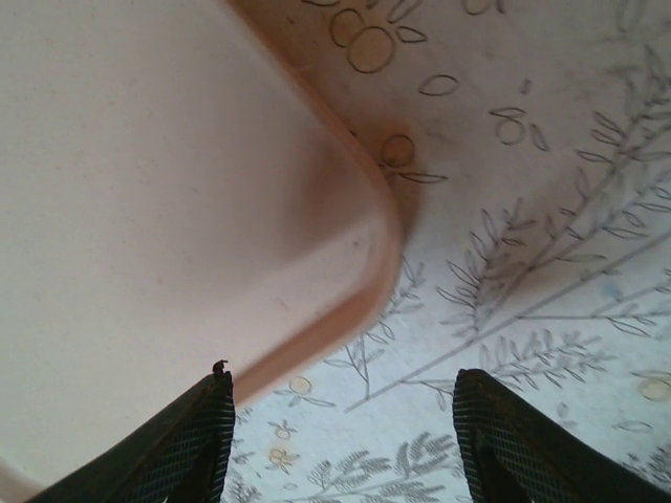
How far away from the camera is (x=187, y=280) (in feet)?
0.45

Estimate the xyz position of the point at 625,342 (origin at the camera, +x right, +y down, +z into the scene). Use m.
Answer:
(0.077, 0.023, 0.108)

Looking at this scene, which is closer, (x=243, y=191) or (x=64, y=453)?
(x=243, y=191)

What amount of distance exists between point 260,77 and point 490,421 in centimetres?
9.4

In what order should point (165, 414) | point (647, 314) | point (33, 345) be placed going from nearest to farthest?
point (165, 414), point (647, 314), point (33, 345)

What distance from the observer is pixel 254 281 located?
130 millimetres

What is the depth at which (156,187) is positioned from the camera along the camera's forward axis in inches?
4.90

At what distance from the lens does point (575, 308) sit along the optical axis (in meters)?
0.11

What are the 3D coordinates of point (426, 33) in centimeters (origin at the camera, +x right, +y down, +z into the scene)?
(2.0, -4.9, 9.0)

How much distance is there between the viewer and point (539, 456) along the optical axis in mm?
61

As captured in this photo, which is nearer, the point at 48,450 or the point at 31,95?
the point at 31,95

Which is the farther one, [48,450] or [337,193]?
[48,450]

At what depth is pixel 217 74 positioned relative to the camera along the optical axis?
0.10m

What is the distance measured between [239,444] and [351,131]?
0.438ft

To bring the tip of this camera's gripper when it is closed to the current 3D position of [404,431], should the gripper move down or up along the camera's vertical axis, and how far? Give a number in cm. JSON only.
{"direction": "down", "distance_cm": 2.9}

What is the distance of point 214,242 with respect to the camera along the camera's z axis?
0.419 ft

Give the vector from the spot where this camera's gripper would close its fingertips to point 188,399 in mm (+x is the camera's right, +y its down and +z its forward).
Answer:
(-31, -4, -17)

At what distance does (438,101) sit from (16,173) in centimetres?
13.9

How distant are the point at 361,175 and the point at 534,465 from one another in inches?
2.91

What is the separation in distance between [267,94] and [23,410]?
0.663ft

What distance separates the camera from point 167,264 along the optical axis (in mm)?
136

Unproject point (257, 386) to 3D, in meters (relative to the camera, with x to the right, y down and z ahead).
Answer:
(-0.029, 0.048, 0.149)

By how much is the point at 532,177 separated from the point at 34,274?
175 mm

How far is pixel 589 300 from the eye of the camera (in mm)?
106

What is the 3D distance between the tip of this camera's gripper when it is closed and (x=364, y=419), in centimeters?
5.4

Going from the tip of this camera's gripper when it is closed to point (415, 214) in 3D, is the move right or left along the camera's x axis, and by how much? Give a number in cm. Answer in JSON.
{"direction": "right", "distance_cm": 1.9}

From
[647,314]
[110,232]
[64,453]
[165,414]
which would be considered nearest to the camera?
[165,414]
